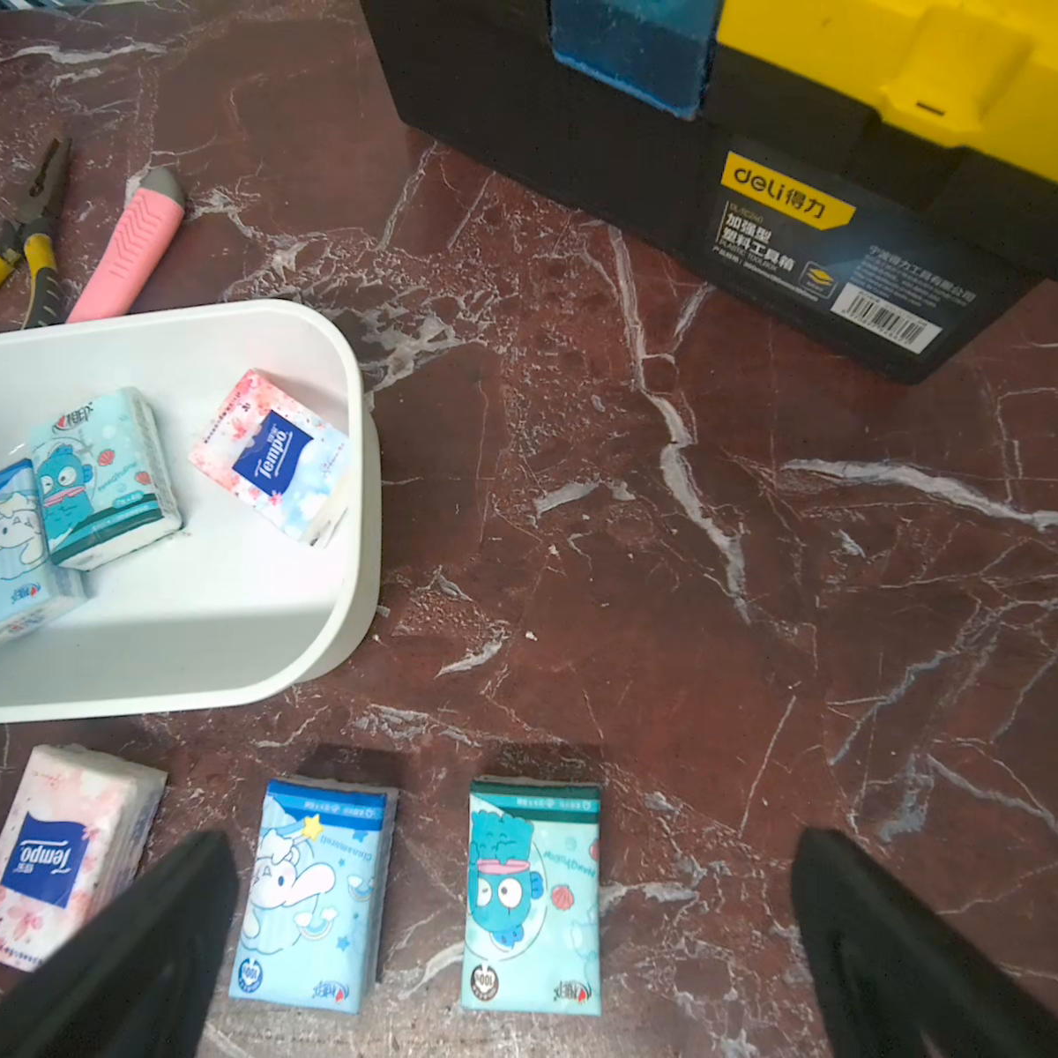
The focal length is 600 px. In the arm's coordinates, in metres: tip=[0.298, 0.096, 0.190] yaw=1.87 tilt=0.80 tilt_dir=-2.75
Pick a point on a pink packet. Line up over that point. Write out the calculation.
Pink packet: at (75, 831)
Where the gripper would land: (547, 790)
Gap right in the picture ≈ -0.199 m
Gap up in the picture ≈ -0.019 m
Picture right, in the arm's axes = (cos(yaw), sin(yaw)) = (cos(1.87), sin(1.87)) = (-0.295, 0.956)
Picture up, in the arm's axes = (-sin(yaw), cos(yaw)) = (-0.956, -0.295)
Move = gap right · picture right + gap up · picture up = -0.199 · (-0.295, 0.956) + (-0.019) · (-0.956, -0.295) = (0.077, -0.185) m
Goal = tip + move = (0.298, 0.096) + (0.077, -0.185) = (0.375, -0.089) m
Distance to move = √(0.077² + (-0.185)²) = 0.200 m
Lined up to begin with (within 0.02 m)? 0.200 ≥ 0.02, so no
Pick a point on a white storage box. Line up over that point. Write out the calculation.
White storage box: at (221, 614)
Where the gripper would land: (547, 790)
Gap right in the picture ≈ -0.163 m
Gap up in the picture ≈ 0.071 m
Picture right, in the arm's axes = (cos(yaw), sin(yaw)) = (cos(1.87), sin(1.87)) = (-0.295, 0.956)
Picture up, in the arm's axes = (-sin(yaw), cos(yaw)) = (-0.956, -0.295)
Move = gap right · picture right + gap up · picture up = -0.163 · (-0.295, 0.956) + 0.071 · (-0.956, -0.295) = (-0.020, -0.177) m
Goal = tip + move = (0.298, 0.096) + (-0.020, -0.177) = (0.278, -0.081) m
Distance to move = √((-0.020)² + (-0.177)²) = 0.178 m
Lined up to begin with (within 0.02 m)? 0.178 ≥ 0.02, so no
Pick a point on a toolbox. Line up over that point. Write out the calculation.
Toolbox: at (880, 163)
Where the gripper would land: (547, 790)
Gap right in the picture ≈ 0.117 m
Gap up in the picture ≈ 0.188 m
Picture right, in the arm's axes = (cos(yaw), sin(yaw)) = (cos(1.87), sin(1.87)) = (-0.295, 0.956)
Picture up, in the arm's axes = (-sin(yaw), cos(yaw)) = (-0.956, -0.295)
Move = gap right · picture right + gap up · picture up = 0.117 · (-0.295, 0.956) + 0.188 · (-0.956, -0.295) = (-0.214, 0.056) m
Goal = tip + move = (0.298, 0.096) + (-0.214, 0.056) = (0.084, 0.152) m
Distance to move = √((-0.214)² + 0.056²) = 0.221 m
Lined up to begin with (within 0.02 m)? 0.221 ≥ 0.02, so no
